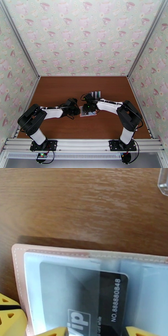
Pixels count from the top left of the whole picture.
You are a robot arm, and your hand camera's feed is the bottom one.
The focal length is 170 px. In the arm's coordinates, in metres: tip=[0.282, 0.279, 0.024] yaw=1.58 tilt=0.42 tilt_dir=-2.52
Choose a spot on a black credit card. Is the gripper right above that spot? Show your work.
Black credit card: at (111, 301)
Spot straight below the gripper: (106, 325)
Offset right in the picture ≈ 0.003 m
Offset up in the picture ≈ 0.018 m
Picture right, in the arm's axes = (cos(yaw), sin(yaw)) = (cos(1.58), sin(1.58)) = (-0.009, 1.000)
Picture up, in the arm's axes = (-sin(yaw), cos(yaw)) = (-1.000, -0.009)
Move = offset right × picture right + offset up × picture up = 0.003 × (-0.009, 1.000) + 0.018 × (-1.000, -0.009) = (-0.018, 0.003) m
Goal = tip + move = (0.282, 0.279) + (-0.018, 0.003) = (0.264, 0.282) m
Length of the move = √((-0.018)² + 0.003²) = 0.018 m
Lined up (within 0.02 m)? 0.018 < 0.02, so yes
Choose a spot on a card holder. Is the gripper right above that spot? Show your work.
Card holder: at (18, 274)
Spot straight below the gripper: (106, 325)
Offset right in the picture ≈ -0.069 m
Offset up in the picture ≈ 0.027 m
Picture right, in the arm's axes = (cos(yaw), sin(yaw)) = (cos(1.58), sin(1.58)) = (-0.009, 1.000)
Picture up, in the arm's axes = (-sin(yaw), cos(yaw)) = (-1.000, -0.009)
Move = offset right × picture right + offset up × picture up = -0.069 × (-0.009, 1.000) + 0.027 × (-1.000, -0.009) = (-0.026, -0.069) m
Goal = tip + move = (0.282, 0.279) + (-0.026, -0.069) = (0.256, 0.210) m
Length of the move = √((-0.026)² + (-0.069)²) = 0.074 m
Lined up (within 0.02 m)? 0.074 ≥ 0.02, so no
